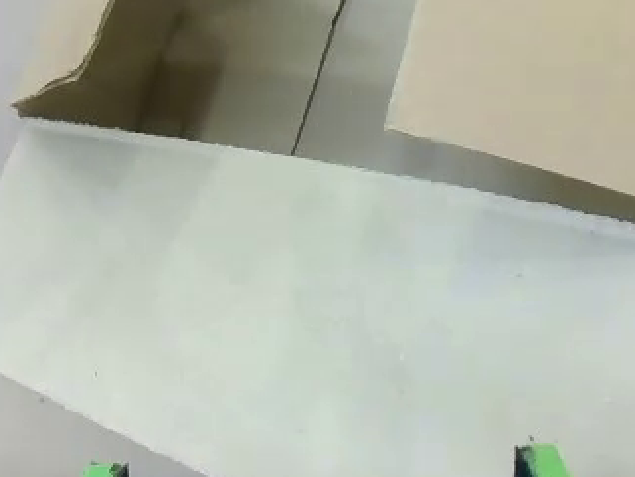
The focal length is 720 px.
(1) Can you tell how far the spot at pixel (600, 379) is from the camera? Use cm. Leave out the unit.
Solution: 21.2
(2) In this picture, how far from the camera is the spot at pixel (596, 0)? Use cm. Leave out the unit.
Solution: 22.3
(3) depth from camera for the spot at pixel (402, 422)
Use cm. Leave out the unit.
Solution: 23.2
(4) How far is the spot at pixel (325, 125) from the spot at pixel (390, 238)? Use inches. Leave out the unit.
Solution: 6.1
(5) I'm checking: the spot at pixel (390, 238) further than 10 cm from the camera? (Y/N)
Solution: Y
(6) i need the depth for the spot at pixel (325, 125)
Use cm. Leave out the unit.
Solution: 39.9
